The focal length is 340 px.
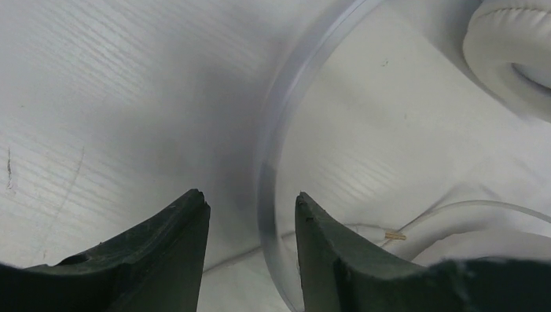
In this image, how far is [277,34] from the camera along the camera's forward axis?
0.151 m

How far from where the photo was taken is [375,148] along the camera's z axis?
178 mm

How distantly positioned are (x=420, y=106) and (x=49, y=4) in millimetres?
172

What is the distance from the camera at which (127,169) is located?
0.149 meters

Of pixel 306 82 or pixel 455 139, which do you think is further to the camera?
pixel 455 139

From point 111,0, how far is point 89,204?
0.087 meters

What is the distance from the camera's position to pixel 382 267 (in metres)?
0.068

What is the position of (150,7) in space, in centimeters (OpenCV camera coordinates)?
(-5.0, -6.0, 13.5)

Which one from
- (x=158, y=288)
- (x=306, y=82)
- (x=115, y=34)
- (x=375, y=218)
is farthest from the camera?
(x=375, y=218)

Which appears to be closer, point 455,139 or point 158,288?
point 158,288

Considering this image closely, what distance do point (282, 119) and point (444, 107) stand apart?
0.089 metres

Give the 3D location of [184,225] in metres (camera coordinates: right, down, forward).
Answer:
(-0.028, 0.022, 0.104)

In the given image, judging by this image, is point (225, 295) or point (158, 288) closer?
point (158, 288)

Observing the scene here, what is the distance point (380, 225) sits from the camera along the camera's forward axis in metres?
0.192

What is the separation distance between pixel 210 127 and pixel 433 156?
0.122m

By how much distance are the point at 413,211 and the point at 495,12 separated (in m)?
0.105

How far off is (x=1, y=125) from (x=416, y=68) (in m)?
0.188

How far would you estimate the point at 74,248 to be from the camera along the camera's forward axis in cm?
15.1

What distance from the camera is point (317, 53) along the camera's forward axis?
0.515 ft

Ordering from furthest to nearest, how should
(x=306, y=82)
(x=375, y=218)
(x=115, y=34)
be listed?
(x=375, y=218)
(x=306, y=82)
(x=115, y=34)

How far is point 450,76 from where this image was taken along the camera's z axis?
0.179 metres

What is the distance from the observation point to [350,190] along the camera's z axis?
181mm

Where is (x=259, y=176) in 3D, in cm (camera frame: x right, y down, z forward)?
(-0.8, 1.0, 16.5)
